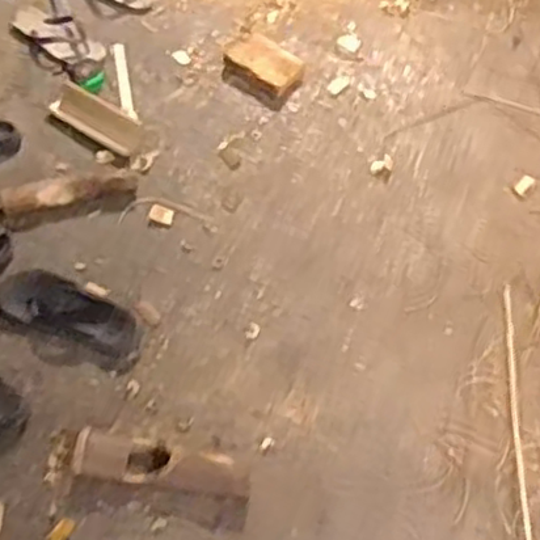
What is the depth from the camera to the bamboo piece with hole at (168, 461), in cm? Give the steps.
Opposite edges: (72, 449), (250, 482)
True span parallel to the image plane ≈ 31.3 cm
Span in the image = sqrt((250 - 72)^2 + (482 - 449)^2) = 181 px
Focal length ≈ 840 px
Distance = focal length * true span / span in the image = 840 * 31.3 / 181 = 145.3 cm
